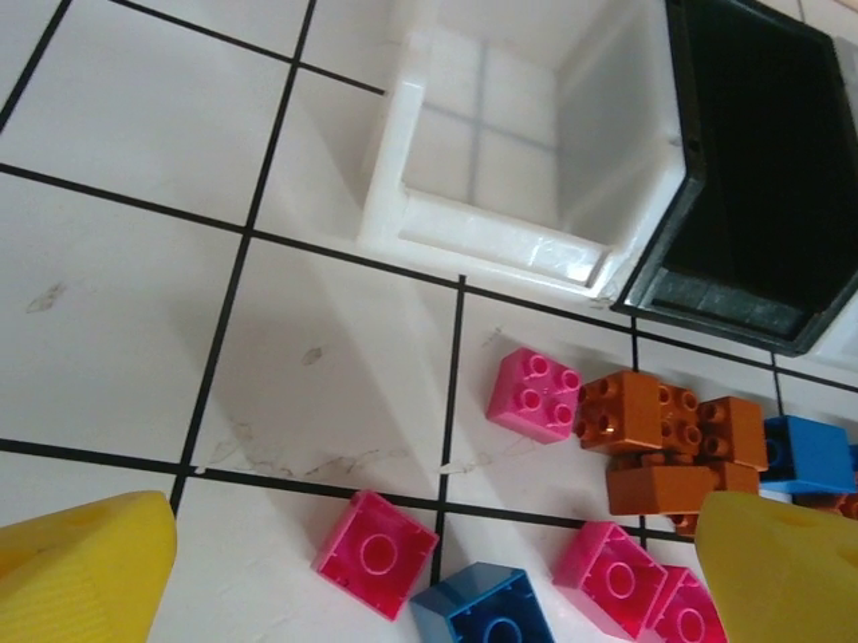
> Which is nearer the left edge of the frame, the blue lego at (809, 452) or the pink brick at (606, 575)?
the pink brick
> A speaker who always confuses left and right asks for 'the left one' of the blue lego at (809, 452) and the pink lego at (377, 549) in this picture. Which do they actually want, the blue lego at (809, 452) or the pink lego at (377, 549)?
the blue lego
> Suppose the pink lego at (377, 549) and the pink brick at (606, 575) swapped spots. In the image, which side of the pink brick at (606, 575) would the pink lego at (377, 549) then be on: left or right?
right
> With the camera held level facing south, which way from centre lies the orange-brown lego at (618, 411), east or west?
west
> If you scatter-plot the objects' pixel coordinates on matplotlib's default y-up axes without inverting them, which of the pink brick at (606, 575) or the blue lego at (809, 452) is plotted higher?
the pink brick
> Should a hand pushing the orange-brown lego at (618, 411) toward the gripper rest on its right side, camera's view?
yes
